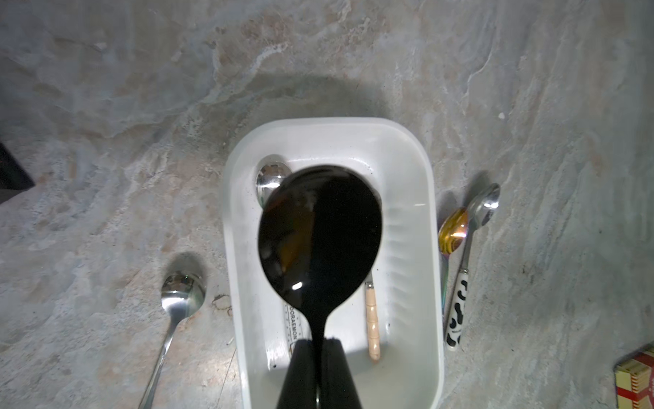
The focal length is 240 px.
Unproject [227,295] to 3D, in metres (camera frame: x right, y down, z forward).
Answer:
(-0.092, 0.079, 0.220)

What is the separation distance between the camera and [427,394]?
0.209m

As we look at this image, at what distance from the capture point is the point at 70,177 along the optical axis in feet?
0.617

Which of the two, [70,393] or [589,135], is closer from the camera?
[70,393]

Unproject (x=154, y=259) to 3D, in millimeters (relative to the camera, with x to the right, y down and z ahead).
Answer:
(-150, 45, 204)

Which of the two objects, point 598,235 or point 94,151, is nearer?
point 94,151

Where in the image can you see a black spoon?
(320, 232)

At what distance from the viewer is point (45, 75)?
185 mm

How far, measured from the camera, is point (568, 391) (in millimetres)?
326

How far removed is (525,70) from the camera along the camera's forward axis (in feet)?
1.039

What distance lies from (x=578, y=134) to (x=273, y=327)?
44.5 cm

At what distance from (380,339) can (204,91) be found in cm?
28.7

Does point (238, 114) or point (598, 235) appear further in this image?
point (598, 235)

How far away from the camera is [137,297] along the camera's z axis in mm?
201

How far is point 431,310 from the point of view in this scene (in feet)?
0.684

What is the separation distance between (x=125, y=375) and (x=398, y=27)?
0.407m

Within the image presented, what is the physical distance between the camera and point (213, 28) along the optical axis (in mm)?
219

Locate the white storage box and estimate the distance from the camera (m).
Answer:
(407,149), 0.208 m

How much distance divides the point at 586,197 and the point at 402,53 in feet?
1.009
